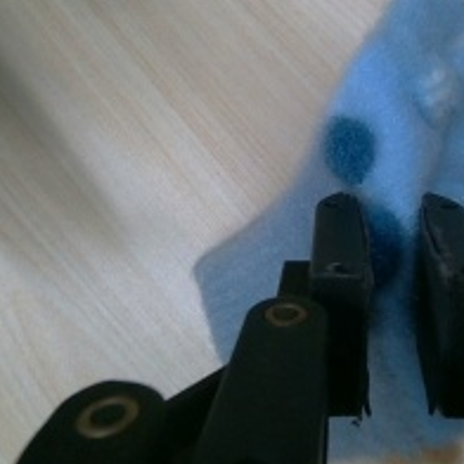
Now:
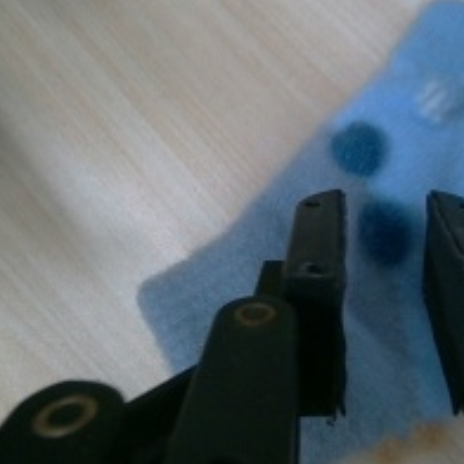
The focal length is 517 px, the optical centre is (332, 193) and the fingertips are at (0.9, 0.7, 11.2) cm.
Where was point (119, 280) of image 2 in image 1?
[148, 253]
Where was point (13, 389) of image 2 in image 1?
[49, 352]
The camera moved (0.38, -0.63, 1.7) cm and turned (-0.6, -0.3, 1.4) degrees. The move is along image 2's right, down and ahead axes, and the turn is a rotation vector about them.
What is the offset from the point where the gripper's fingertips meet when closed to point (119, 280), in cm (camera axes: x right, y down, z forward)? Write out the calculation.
In image 1: (148, 253)
Lens distortion: small
Without the rotation = (148, 253) rotated by (0.6, 0.3, -1.4) degrees = (153, 252)
Shift in x = 153 − 119 = 34 px
Pixels from centre = 153 − 332 = -179 px
Depth = (focal length × move right − pixels from centre × move ahead) ÷ shift = (517 × 0.38 − (-179) × 1.7) ÷ 34 = (196.46 − (-304.3)) ÷ 34 = 500.76 ÷ 34 = 14.7 cm
Right of the camera = (x − centre x) × depth ÷ focal length = (119 − 332) × 14.7 ÷ 517 = -6.1 cm
Down from the camera = (y − centre y) × depth ÷ focal length = (280 − 193) × 14.7 ÷ 517 = 2.5 cm
Offset = (right, down, depth) − fingertips = (-6.1, 2.5, 14.7) − (0.9, 0.7, 11.2) = (-7.0, 1.8, 3.5) cm
Between the fingers? no
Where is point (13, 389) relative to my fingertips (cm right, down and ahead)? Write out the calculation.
In image 1: (49, 352)
Lens distortion: small
Without the rotation = (49, 352) rotated by (0.6, 0.3, -1.4) degrees = (57, 352)
Shift in x = 57 − 13 = 44 px
Pixels from centre = 57 − 332 = -275 px
Depth = (focal length × move right − pixels from centre × move ahead) ÷ shift = (517 × 0.38 − (-275) × 1.7) ÷ 44 = (196.46 − (-467.5)) ÷ 44 = 663.96 ÷ 44 = 15.1 cm
Right of the camera ≈ -9.5 cm
Down from the camera ≈ 5.8 cm
Offset = (right, down, depth) − fingertips = (-9.5, 5.8, 15.1) − (0.9, 0.7, 11.2) = (-10.4, 5.1, 3.9) cm
Between the fingers? no
